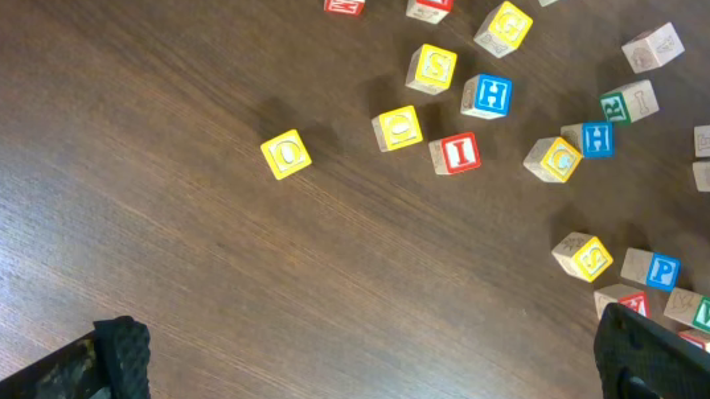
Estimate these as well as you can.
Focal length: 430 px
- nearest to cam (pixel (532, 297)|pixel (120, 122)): pixel (120, 122)
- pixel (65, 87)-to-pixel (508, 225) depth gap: 0.06 metres
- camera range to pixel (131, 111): 0.34 metres
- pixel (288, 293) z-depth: 0.37 metres
